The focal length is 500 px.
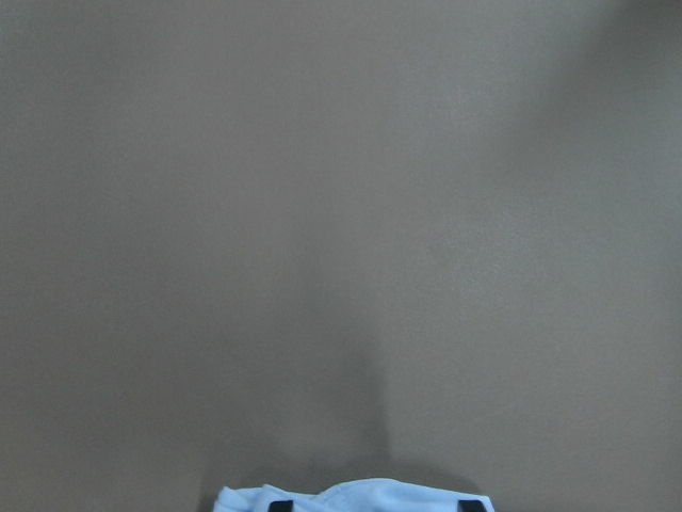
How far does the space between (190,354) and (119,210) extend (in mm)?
61

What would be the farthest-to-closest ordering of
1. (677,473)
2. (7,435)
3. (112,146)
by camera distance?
(677,473), (112,146), (7,435)

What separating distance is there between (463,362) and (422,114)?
0.113 meters

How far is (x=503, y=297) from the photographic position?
217mm

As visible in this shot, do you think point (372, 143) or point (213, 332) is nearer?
point (213, 332)

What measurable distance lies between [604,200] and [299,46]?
163mm

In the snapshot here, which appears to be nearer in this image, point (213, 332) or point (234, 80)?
point (213, 332)

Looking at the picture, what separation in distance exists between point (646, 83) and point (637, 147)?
0.136ft

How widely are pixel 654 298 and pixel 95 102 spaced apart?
0.262 m

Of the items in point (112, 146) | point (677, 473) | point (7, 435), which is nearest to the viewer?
point (7, 435)

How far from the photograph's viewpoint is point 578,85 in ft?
0.840

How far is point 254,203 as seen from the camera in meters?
0.201

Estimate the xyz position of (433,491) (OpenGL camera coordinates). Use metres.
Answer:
(0.033, -0.084, -0.180)

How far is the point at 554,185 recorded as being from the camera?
23.8cm

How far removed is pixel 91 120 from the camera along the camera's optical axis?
0.637ft

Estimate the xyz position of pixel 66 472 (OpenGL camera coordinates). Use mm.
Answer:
(-91, -71, -164)

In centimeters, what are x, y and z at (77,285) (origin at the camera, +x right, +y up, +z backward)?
(-9.5, -1.0, -17.9)

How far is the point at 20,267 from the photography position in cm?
17.6

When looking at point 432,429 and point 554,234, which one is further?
point 554,234

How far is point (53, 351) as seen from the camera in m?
0.172

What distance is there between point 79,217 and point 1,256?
0.029 meters

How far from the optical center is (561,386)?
0.213m

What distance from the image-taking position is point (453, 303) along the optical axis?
210 millimetres
